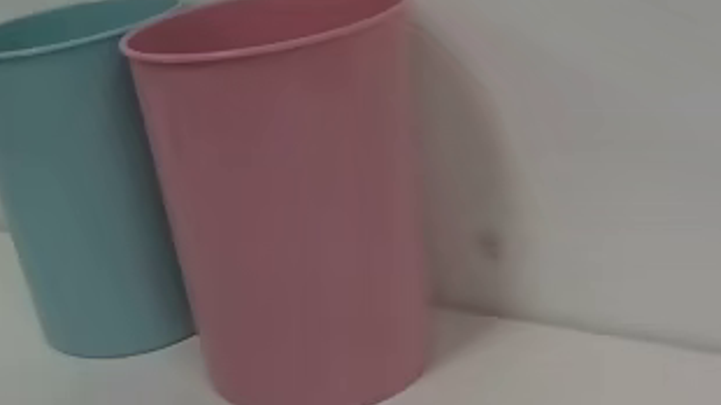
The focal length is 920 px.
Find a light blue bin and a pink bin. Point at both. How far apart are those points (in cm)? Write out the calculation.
Light blue bin: at (82, 199), depth ≈ 59.3 cm
Pink bin: at (294, 208), depth ≈ 48.3 cm
Offset in the image plane ≈ 12.9 cm
Depth offset = 59.3 - 48.3 = 11.0 cm
Distance = √(offset in the image plane² + depth offset²) = √(12.9² + 11.0²) = 17.0 cm
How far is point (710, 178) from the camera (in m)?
0.492
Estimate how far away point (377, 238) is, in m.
0.505
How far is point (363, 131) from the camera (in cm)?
47.4
